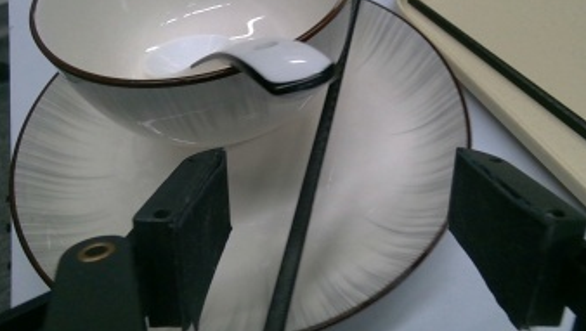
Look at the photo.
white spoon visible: yes
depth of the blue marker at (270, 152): can't see any blue marker
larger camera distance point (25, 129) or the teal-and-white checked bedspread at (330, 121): can't see any teal-and-white checked bedspread
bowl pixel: (186, 33)
